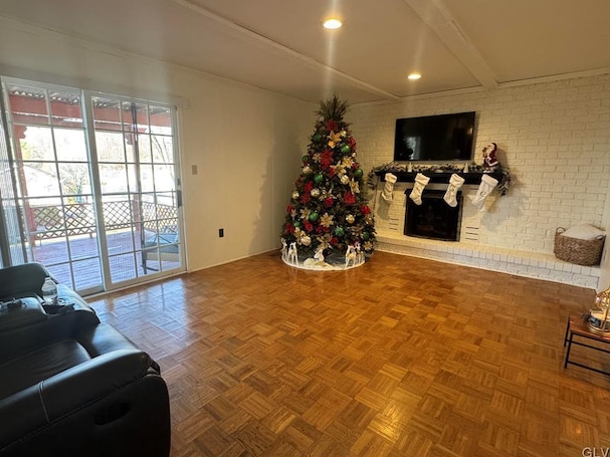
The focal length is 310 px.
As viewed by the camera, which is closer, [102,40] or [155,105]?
[102,40]

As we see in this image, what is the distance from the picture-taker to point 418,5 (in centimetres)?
200

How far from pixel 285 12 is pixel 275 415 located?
2.55m

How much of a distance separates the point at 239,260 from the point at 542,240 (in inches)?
156

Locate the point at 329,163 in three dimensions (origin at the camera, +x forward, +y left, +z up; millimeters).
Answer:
(3936, -305, 830)

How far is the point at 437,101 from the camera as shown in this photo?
452 centimetres

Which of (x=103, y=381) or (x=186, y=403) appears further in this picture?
(x=186, y=403)

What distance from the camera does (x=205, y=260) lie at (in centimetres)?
396

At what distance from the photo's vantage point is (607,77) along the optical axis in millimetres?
3426

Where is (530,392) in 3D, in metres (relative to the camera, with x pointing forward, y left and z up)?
(1.81, -1.29, -0.94)

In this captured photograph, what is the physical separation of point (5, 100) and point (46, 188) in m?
0.70

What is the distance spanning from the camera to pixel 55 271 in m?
2.79

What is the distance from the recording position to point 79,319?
155cm

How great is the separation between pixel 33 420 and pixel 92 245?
2492 millimetres

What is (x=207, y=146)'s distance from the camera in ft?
12.4

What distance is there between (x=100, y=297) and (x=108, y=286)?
0.16m

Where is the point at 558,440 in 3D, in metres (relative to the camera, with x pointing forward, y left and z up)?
(1.49, -1.20, -1.00)

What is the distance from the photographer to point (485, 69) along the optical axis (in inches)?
130

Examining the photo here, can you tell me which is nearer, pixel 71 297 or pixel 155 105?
pixel 71 297

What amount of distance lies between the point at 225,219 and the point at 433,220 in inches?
121

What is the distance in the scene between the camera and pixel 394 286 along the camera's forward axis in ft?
11.1

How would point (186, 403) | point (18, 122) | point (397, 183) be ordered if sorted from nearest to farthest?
point (186, 403), point (18, 122), point (397, 183)

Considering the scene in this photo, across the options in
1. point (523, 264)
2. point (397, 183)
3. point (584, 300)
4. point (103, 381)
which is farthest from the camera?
point (397, 183)
